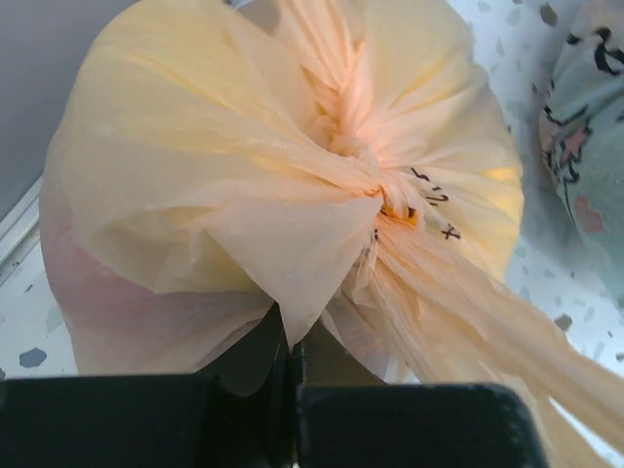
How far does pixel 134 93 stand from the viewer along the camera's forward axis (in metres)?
0.135

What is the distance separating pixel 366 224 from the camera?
140 millimetres

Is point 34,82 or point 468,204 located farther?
point 34,82

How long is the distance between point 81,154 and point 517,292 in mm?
308

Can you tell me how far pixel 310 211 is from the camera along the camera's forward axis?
13.5 centimetres

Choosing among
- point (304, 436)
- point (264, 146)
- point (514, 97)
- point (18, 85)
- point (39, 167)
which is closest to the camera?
point (304, 436)

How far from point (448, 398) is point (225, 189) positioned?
11.4 centimetres

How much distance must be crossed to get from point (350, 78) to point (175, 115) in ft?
0.237

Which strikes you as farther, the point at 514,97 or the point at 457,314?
the point at 514,97

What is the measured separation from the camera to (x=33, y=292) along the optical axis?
243 mm

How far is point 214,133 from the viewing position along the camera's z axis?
136 mm

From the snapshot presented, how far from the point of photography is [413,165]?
0.523 feet

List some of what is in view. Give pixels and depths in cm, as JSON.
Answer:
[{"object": "bag", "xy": [185, 166], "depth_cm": 13.3}]

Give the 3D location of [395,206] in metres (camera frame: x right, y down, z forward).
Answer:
(0.030, -0.012, 0.147)

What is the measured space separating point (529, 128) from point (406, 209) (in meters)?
0.223

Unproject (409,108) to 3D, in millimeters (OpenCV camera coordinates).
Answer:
(39, -54, 161)

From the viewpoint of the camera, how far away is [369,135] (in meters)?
0.156

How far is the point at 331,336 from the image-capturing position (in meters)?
0.098
